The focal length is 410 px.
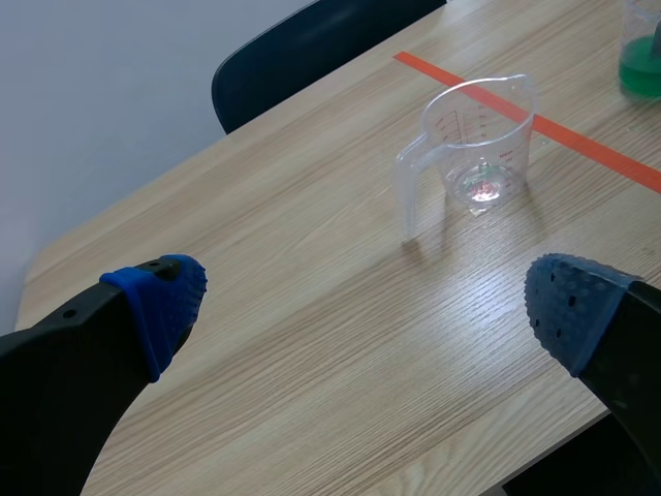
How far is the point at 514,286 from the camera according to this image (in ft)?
1.049

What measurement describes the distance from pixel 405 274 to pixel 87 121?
1.946 ft

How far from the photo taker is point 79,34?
0.594m

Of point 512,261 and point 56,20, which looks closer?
point 512,261

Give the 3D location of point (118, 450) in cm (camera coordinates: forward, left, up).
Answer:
(35.4, 19.0, -17.1)

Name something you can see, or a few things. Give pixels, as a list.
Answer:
- empty beaker (475, 145)

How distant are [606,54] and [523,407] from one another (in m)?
0.418

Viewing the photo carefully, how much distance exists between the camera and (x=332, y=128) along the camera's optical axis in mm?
555

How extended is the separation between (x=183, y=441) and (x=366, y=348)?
0.565ft

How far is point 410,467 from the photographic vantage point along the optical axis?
267 millimetres

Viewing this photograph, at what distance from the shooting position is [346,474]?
0.278 meters

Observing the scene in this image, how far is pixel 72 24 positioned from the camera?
585 millimetres

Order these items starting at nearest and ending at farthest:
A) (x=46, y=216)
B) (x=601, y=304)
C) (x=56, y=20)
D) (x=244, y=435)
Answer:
(x=601, y=304), (x=244, y=435), (x=56, y=20), (x=46, y=216)

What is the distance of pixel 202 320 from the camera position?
0.416 metres

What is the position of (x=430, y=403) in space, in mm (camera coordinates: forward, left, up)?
(288, -68, -105)

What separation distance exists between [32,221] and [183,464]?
510mm

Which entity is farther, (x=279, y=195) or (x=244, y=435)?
(x=279, y=195)

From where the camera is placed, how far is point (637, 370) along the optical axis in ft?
0.252
